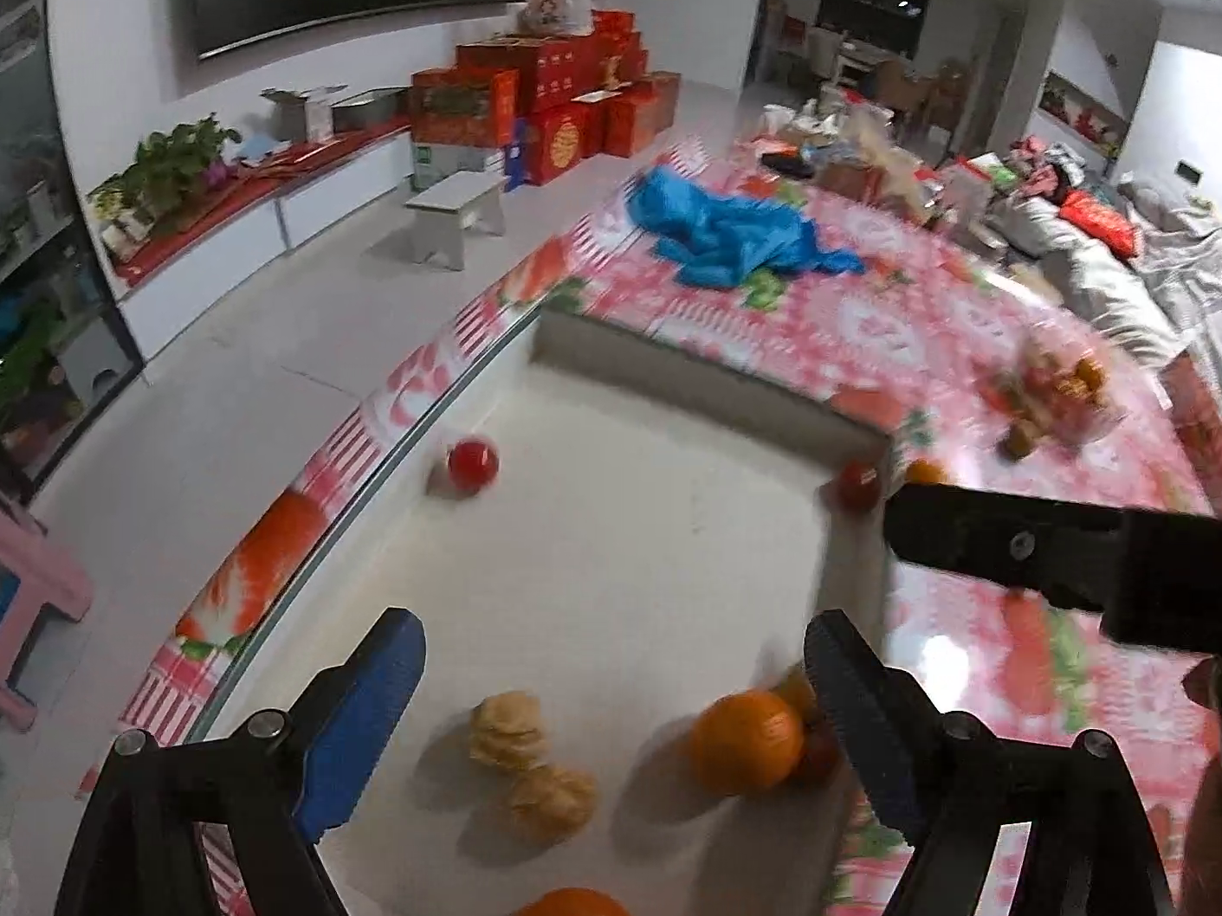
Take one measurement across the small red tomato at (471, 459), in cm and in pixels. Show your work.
Real span ≈ 2.4 cm
Endpoints: (467, 439), (479, 490)
Apparent span = √((479 - 467)² + (490 - 439)²) = 52 px
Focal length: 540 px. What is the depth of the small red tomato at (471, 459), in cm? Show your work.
Distance = focal length × real span / apparent span = 540 × 2.4 / 52 = 24.9 cm
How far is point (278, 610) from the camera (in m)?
0.160
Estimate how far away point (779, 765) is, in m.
0.148
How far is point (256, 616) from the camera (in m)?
0.176
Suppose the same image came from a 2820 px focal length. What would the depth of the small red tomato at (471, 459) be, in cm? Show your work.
Distance = focal length × real span / apparent span = 2820 × 2.4 / 52 = 130.2 cm
